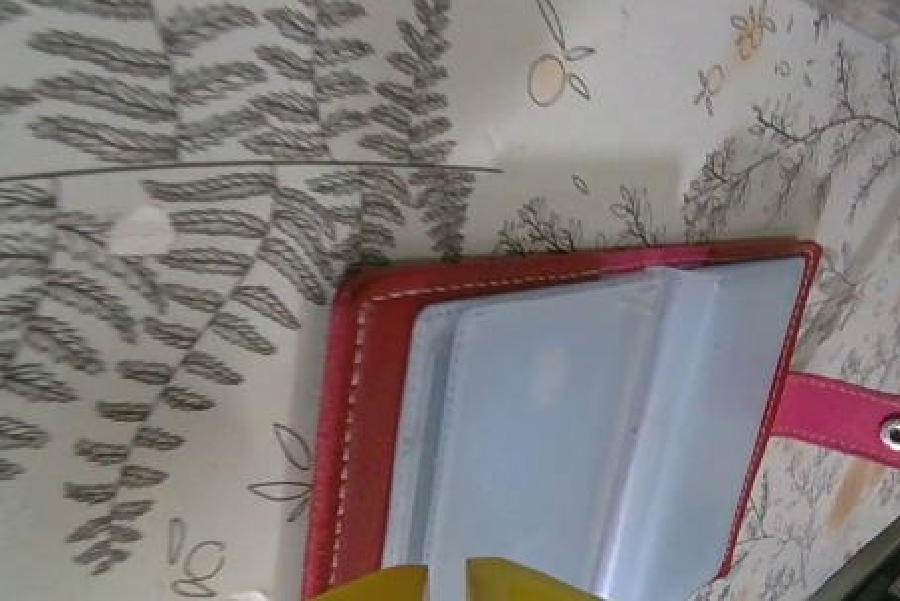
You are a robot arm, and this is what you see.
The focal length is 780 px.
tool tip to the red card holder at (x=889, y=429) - 0.18 m
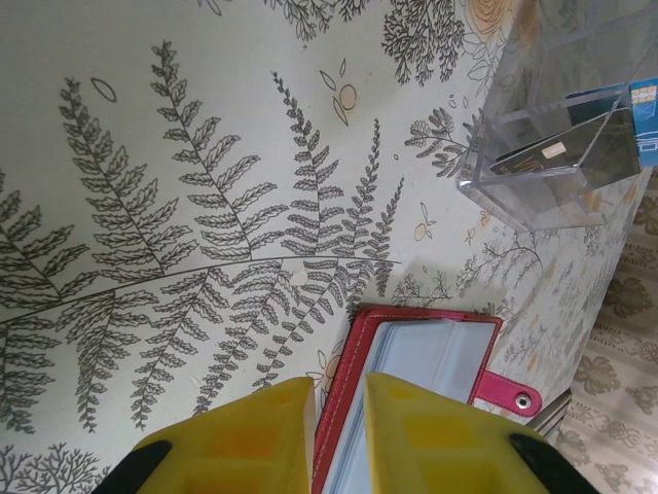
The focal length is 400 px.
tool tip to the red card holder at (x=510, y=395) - 0.23 m
